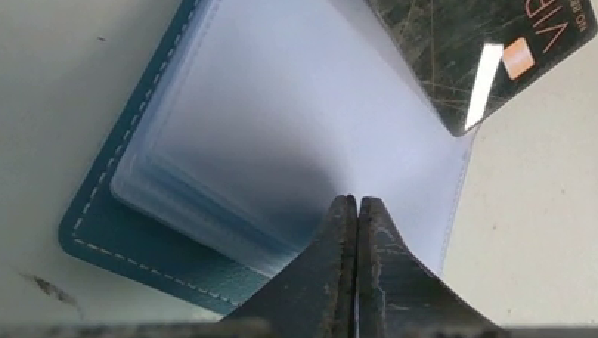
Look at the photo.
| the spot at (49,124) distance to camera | 121 millimetres |
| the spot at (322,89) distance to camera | 148 millimetres |
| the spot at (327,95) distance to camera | 149 millimetres |
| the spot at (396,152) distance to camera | 164 millimetres |
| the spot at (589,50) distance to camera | 241 millimetres |
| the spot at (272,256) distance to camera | 144 millimetres |
